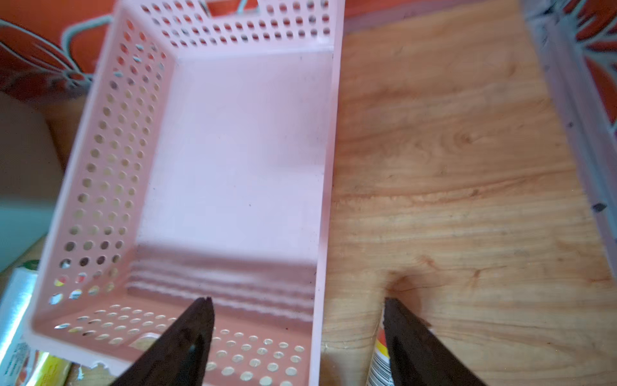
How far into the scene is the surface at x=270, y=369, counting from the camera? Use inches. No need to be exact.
7 inches
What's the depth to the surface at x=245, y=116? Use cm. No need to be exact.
28 centimetres
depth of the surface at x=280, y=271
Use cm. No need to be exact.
23 centimetres
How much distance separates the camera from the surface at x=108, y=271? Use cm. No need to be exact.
25 centimetres
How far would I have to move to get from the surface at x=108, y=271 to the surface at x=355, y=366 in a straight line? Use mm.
282 millimetres
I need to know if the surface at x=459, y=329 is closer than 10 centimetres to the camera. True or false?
false
